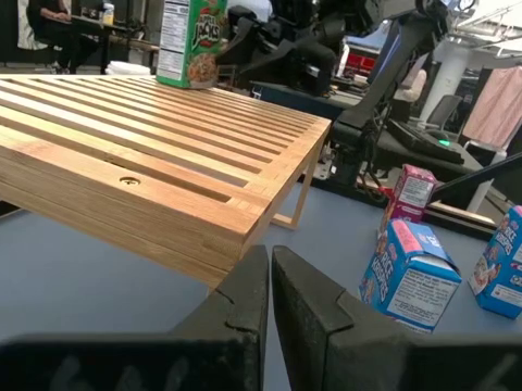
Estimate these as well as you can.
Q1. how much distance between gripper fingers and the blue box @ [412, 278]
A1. 7.2 inches.

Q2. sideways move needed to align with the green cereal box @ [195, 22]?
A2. Left 2.4 inches.

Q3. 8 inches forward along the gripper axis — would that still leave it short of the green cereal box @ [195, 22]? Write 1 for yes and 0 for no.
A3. 1

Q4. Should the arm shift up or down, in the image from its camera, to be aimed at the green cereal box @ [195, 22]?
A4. Up.

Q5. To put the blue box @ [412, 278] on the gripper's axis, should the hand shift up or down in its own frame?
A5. Down.

